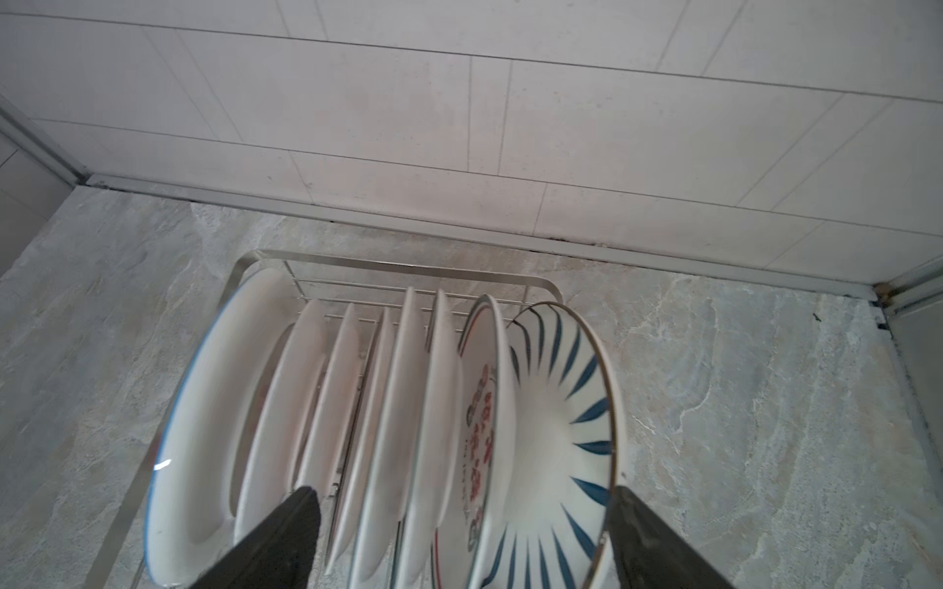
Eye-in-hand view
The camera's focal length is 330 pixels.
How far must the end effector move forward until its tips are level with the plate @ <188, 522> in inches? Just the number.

1.8

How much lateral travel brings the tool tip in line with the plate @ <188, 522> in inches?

left: 5.2

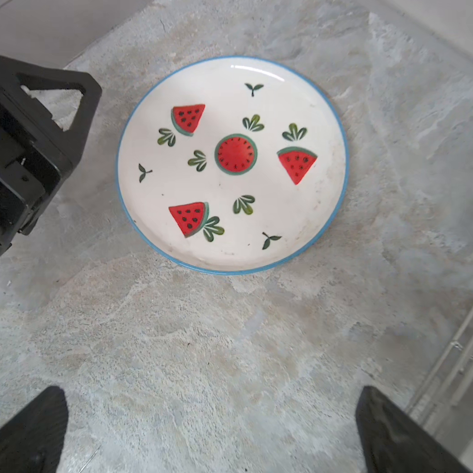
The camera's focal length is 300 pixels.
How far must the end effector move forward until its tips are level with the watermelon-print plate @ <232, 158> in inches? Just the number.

8.4

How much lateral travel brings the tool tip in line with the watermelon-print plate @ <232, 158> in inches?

right: 1.2

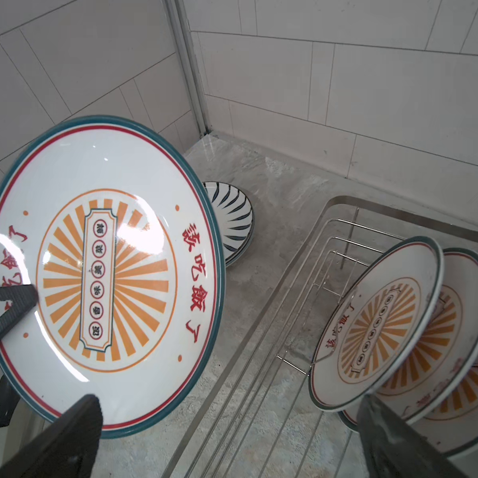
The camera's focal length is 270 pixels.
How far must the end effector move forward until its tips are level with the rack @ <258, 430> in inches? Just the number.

5.3

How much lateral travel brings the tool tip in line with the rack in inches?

right: 1.8

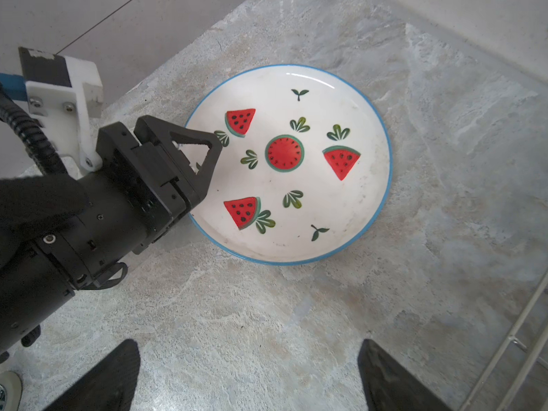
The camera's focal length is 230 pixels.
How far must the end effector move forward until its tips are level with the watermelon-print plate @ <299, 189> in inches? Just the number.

5.8

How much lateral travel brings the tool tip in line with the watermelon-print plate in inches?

right: 2.2

